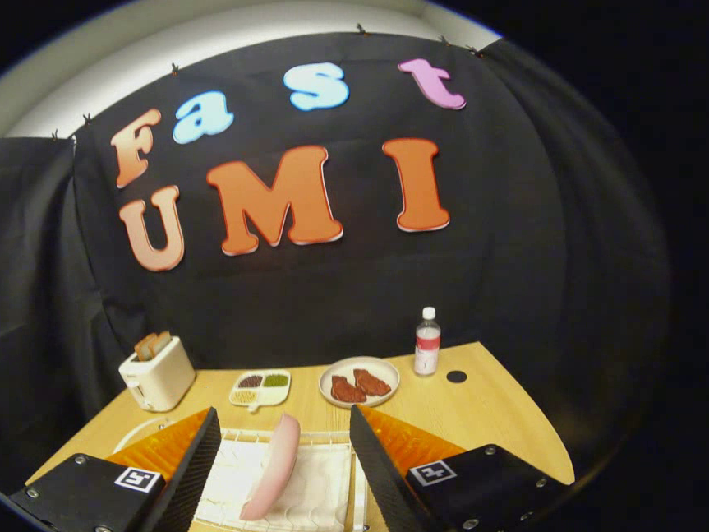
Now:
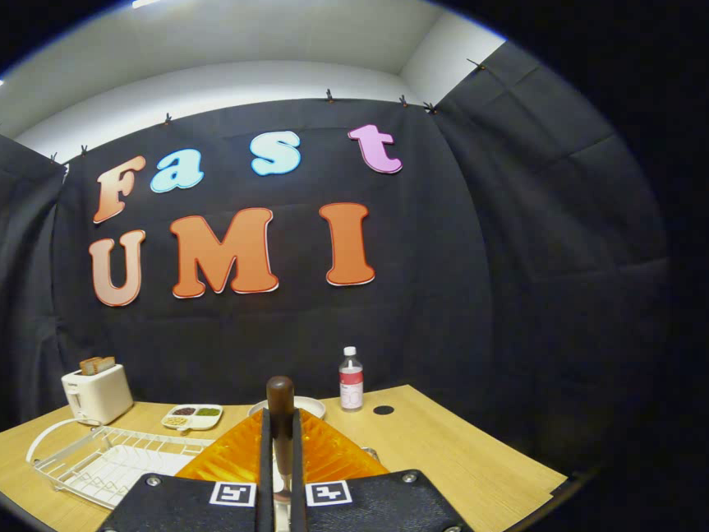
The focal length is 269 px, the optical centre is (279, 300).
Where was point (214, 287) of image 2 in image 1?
[268, 239]
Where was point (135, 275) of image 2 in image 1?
[175, 234]
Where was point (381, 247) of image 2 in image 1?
[454, 189]
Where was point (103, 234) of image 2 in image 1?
[131, 197]
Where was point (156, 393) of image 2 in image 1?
[218, 359]
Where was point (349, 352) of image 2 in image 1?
[428, 314]
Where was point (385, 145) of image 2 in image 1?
[442, 80]
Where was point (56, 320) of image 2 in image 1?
[100, 294]
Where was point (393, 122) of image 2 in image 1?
[442, 58]
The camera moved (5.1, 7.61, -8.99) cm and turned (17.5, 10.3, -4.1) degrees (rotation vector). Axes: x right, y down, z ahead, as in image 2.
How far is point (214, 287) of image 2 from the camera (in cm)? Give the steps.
Match in image 1: (268, 239)
Lens distortion: too large to triangulate
Depth ≈ 81.1 cm
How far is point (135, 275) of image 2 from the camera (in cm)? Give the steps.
Match in image 1: (175, 234)
Lens distortion: too large to triangulate
Depth ≈ 84.1 cm
